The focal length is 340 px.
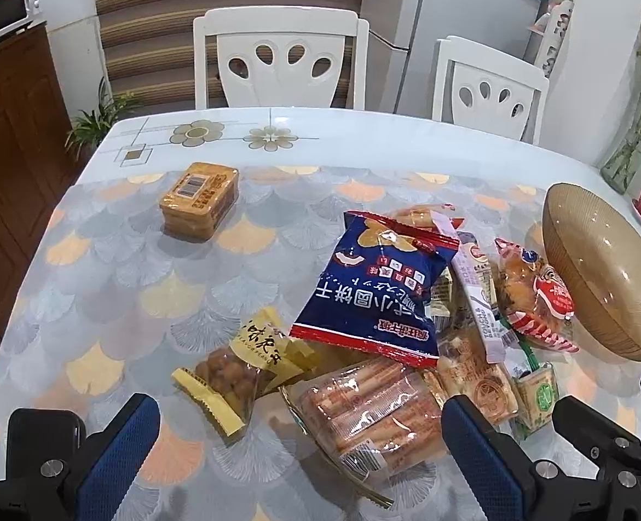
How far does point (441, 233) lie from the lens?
0.27 m

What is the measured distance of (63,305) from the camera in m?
0.24

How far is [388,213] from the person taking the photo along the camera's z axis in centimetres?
35.8

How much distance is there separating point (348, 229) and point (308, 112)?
0.38m

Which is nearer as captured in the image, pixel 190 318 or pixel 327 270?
pixel 327 270

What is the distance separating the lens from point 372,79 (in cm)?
120.3

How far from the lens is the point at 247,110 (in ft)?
1.75

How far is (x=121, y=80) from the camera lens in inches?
54.40

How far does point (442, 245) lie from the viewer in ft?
0.78

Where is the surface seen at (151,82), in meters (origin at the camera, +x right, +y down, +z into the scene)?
(-0.865, -0.979, 1.453)

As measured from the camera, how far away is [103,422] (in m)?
0.19

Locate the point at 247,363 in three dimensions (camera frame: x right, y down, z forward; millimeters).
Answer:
(-47, 66, 206)

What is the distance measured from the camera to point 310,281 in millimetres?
294

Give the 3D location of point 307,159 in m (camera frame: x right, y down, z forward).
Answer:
(-0.015, -0.136, 0.438)

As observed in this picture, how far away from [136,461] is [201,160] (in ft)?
1.34

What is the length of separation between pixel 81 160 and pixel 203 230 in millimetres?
1768

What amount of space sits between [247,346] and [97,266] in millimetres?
184

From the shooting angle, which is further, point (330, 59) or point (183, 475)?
point (330, 59)

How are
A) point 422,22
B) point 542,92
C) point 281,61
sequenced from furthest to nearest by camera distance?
point 422,22, point 542,92, point 281,61

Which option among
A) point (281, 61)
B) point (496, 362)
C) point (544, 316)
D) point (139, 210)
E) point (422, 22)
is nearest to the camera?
point (496, 362)

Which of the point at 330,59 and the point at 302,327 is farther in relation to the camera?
the point at 330,59

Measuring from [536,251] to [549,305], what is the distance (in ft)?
0.51

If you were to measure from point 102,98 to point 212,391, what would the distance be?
6.077ft
